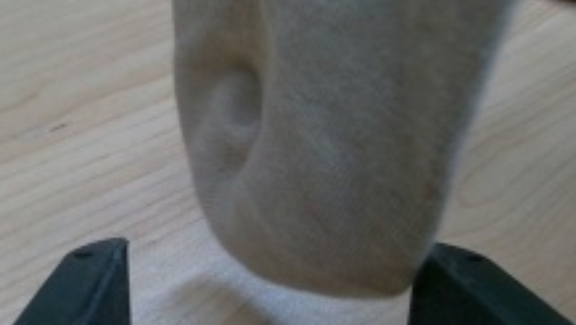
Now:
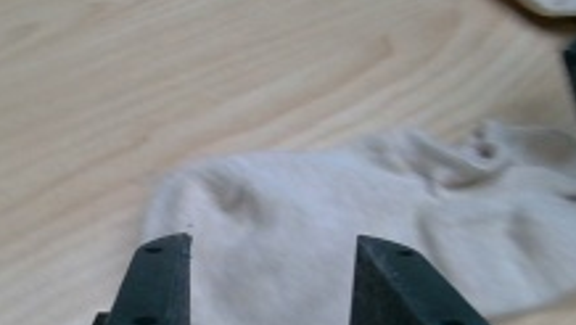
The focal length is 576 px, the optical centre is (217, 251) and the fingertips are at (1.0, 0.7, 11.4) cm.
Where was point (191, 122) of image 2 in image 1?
[84, 78]
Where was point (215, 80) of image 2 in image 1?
[115, 37]
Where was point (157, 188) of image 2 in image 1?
[42, 146]
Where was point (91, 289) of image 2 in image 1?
out of view
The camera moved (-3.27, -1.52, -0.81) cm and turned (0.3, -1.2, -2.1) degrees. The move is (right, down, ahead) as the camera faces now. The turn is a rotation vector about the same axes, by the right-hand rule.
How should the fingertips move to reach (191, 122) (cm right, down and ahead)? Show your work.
Same point in image 1: (84, 78)
Lens distortion: small
Without the rotation = (84, 78) rotated by (-0.3, 1.2, 2.1) degrees = (103, 78)
Parallax in x = 103 - 191 = -88 px
Pixels from centre = 103 - 217 = -114 px
Depth = (focal length × move right - pixels from centre × move ahead) / parallax = (576 × (-3.27) - (-114) × (-0.81)) / (-88) = (-1883.52 - 92.34) / (-88) = -1975.86 / (-88) = 22.5 cm
Right of the camera = (x - centre x) × depth / focal length = (191 - 217) × 22.5 / 576 = -1.0 cm
Down from the camera = (y - centre y) × depth / focal length = (122 - 251) × 22.5 / 576 = -5.0 cm
From the fingertips = (right, down, depth) - fingertips = (-1.0, -5.0, 22.5) - (1.0, 0.7, 11.4) = (-2.0, -5.7, 11.1) cm
Between the fingers? no
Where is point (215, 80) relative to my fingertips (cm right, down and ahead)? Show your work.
Same point in image 1: (115, 37)
Lens distortion: small
Without the rotation = (115, 37) rotated by (-0.3, 1.2, 2.1) degrees = (135, 38)
Parallax in x = 135 - 215 = -80 px
Pixels from centre = 135 - 217 = -82 px
Depth = (focal length × move right - pixels from centre × move ahead) / parallax = (576 × (-3.27) - (-82) × (-0.81)) / (-80) = (-1883.52 - 66.42) / (-80) = -1949.94 / (-80) = 24.4 cm
Right of the camera = (x - centre x) × depth / focal length = (215 - 217) × 24.4 / 576 = -0.1 cm
Down from the camera = (y - centre y) × depth / focal length = (80 - 251) × 24.4 / 576 = -7.2 cm
From the fingertips = (right, down, depth) - fingertips = (-0.1, -7.2, 24.4) - (1.0, 0.7, 11.4) = (-1.1, -7.9, 13.0) cm
Between the fingers? no
